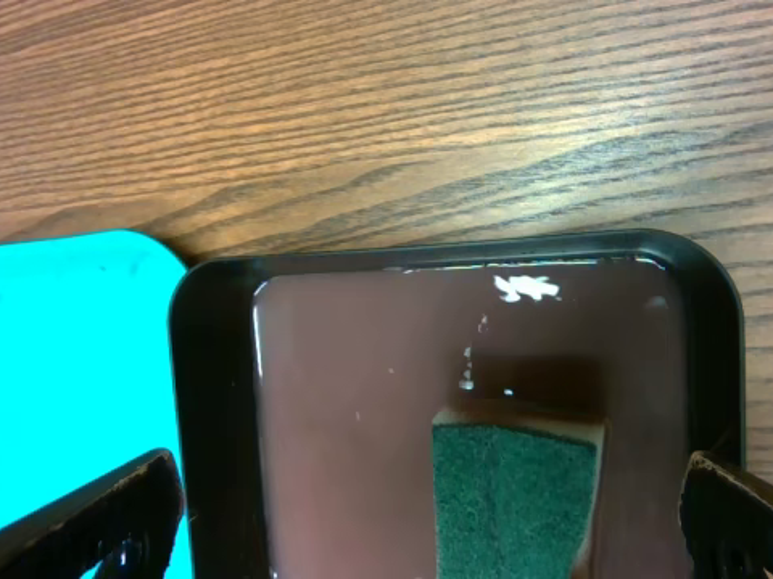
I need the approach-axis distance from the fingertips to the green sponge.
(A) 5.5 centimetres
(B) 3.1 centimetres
(A)
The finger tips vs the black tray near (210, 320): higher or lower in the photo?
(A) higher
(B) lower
(B)
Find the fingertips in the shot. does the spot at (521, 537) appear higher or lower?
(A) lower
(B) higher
(A)
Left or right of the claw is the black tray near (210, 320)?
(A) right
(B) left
(B)
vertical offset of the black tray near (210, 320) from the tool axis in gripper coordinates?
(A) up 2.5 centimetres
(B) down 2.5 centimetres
(B)
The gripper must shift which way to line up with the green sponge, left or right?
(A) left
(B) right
(B)
